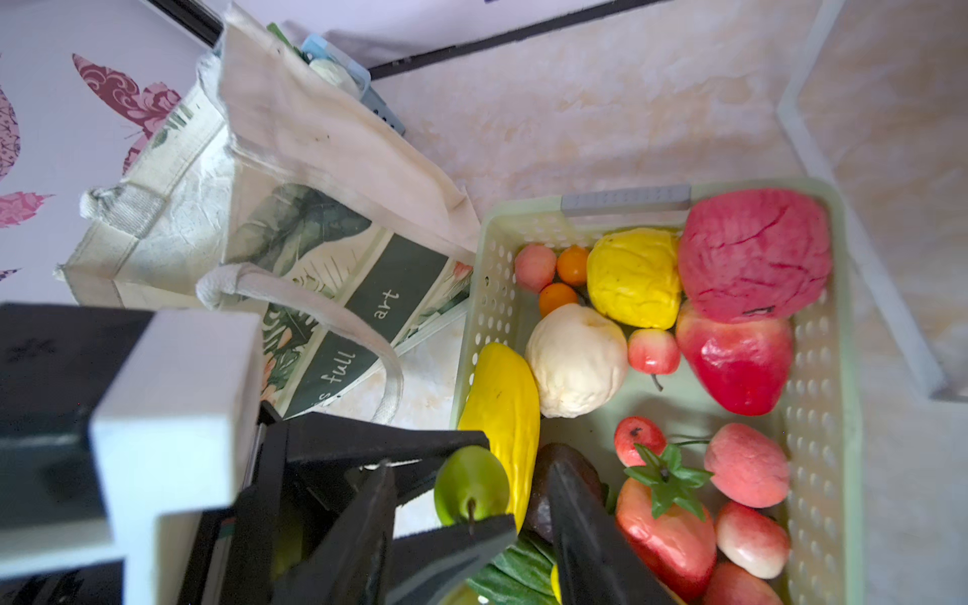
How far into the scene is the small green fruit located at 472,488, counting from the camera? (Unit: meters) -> 0.127 m
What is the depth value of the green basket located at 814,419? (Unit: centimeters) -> 17.9 cm
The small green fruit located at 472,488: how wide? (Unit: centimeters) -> 2.9 cm
